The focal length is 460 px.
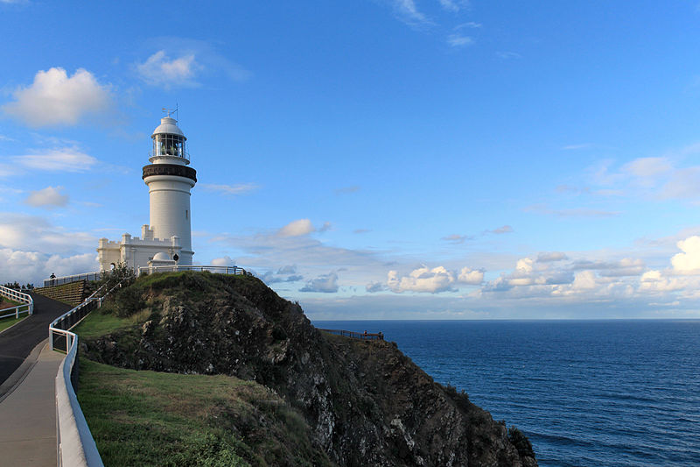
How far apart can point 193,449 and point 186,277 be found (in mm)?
26009

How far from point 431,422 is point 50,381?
115 ft

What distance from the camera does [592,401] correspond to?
6412 cm

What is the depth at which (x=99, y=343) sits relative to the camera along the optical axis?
76.1 feet

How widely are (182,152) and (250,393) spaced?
138ft

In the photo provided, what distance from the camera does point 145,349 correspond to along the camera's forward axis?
25.7m

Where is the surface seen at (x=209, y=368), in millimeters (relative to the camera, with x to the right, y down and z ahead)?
(-8371, 8032, 27703)

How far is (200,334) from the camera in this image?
95.6ft

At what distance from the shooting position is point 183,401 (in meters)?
13.6

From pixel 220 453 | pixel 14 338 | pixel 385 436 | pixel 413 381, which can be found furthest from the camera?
pixel 413 381

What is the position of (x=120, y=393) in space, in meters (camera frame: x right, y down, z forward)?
(-6.73, 4.69, 13.62)

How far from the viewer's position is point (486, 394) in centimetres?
6981

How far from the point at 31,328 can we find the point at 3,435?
2275 cm

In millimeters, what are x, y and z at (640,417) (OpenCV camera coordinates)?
(34793, 22041, 55750)

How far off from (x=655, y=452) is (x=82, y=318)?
5100 cm

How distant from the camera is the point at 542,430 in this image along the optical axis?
173 feet

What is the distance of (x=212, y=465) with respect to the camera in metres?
8.92

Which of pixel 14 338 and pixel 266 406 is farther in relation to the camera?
pixel 14 338

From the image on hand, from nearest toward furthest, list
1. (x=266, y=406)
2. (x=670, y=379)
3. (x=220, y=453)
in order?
(x=220, y=453) < (x=266, y=406) < (x=670, y=379)

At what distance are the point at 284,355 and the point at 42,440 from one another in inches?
931

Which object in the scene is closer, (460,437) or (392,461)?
(392,461)

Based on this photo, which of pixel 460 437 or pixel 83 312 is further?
pixel 460 437

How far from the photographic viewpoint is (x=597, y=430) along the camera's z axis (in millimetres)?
51562
